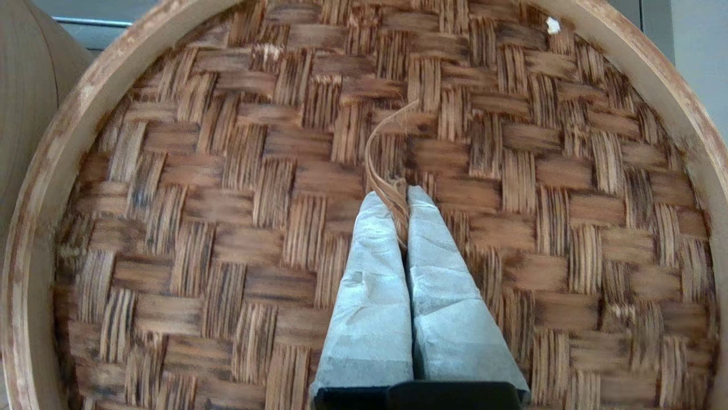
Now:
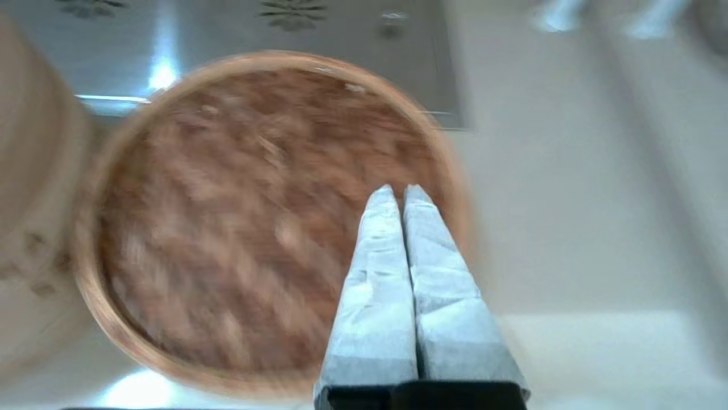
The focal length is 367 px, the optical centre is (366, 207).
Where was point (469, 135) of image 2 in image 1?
hidden
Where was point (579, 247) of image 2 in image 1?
out of view
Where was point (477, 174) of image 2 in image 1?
hidden
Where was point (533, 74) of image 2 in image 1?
out of view
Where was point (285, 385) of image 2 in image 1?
out of view
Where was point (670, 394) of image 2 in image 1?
out of view
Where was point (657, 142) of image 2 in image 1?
out of view
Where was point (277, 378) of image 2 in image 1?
out of view
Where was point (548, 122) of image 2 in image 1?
out of view
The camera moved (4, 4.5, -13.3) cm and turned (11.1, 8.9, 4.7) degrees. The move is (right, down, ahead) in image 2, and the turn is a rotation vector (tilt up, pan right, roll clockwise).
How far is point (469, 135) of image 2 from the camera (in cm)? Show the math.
Match in image 1: hidden, so can't triangulate
Estimated depth: about 45.1 cm
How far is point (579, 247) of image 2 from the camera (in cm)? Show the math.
Match in image 1: out of view, so can't triangulate
Estimated depth: about 39.1 cm
